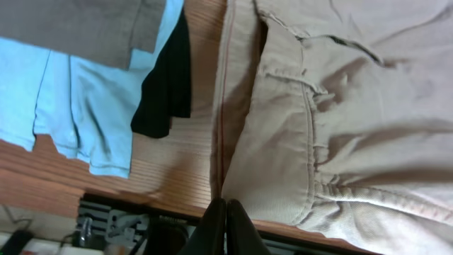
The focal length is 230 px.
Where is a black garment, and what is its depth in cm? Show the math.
Location: (165, 101)
Edge pixels: (155, 137), (187, 25)
Apparent size = √((187 − 155)² + (137 − 25)²) = 116 px
True size ≈ 15.8 cm
Distance = focal length × true size ÷ apparent size = 230 × 15.8 ÷ 116 = 31.3 cm
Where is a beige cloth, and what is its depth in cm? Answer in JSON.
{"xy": [340, 167], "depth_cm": 28.1}
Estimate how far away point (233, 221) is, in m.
0.072
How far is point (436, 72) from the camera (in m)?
0.293
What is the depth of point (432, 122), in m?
0.302
